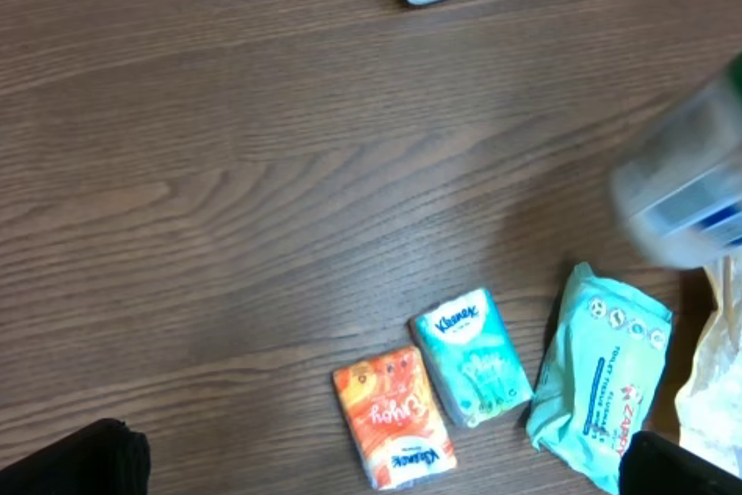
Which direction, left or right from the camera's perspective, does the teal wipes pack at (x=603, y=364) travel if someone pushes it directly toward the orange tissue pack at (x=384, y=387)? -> Left.
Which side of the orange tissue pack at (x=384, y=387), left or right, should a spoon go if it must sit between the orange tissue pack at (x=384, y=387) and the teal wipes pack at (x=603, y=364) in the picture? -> Right.
